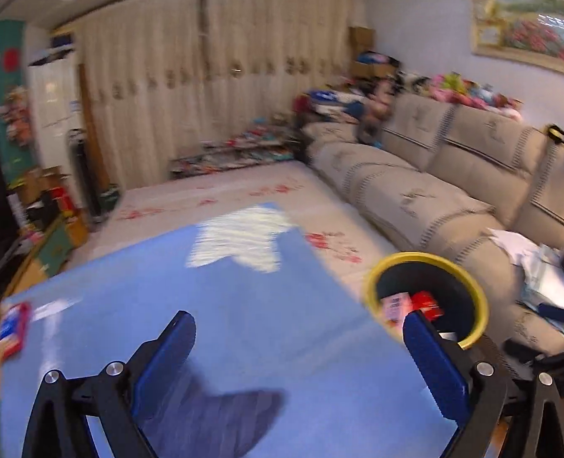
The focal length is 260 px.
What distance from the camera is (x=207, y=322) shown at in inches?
11.48

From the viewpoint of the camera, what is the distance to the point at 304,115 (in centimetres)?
230.2

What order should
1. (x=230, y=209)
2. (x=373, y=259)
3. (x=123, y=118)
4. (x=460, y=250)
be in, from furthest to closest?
(x=123, y=118)
(x=230, y=209)
(x=373, y=259)
(x=460, y=250)

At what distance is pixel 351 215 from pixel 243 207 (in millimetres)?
704

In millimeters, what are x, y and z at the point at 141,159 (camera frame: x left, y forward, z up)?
(1515, 2401, 760)

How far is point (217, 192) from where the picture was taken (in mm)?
1968

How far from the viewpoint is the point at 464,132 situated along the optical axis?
124.7 centimetres

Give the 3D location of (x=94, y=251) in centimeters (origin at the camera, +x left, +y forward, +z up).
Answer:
(123.8, 136.2, -12.6)

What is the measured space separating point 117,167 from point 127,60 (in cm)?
117.8

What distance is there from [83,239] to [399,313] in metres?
2.42

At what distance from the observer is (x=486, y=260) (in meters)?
0.71

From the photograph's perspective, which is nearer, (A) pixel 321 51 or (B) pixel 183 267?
(B) pixel 183 267

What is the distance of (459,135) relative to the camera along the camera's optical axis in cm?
129.8

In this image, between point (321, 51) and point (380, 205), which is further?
point (321, 51)

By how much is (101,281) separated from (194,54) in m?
2.64

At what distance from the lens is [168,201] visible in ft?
6.23

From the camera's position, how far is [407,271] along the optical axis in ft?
1.48

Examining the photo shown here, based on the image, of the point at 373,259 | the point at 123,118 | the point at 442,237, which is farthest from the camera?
the point at 123,118

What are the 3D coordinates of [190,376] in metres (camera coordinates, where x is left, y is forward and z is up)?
(0.099, 0.227, -0.154)

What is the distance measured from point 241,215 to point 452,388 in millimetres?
435

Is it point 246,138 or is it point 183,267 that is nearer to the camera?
point 183,267

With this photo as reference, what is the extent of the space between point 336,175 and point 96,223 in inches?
86.14

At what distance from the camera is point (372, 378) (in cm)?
21.9
